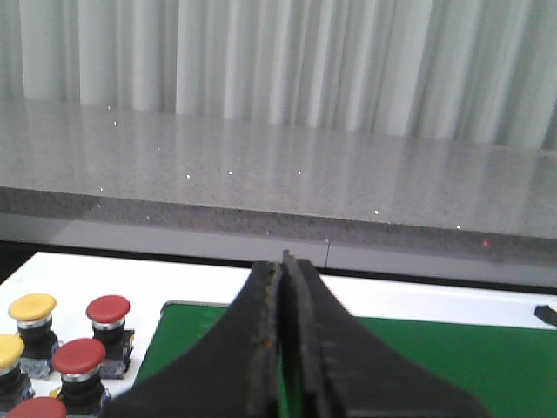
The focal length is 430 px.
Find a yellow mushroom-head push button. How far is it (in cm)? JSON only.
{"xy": [31, 309], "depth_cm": 38.2}
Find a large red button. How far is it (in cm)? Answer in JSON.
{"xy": [55, 405], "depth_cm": 29.1}
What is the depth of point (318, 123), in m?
1.125
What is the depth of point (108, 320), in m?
0.382
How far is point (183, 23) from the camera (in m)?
1.035
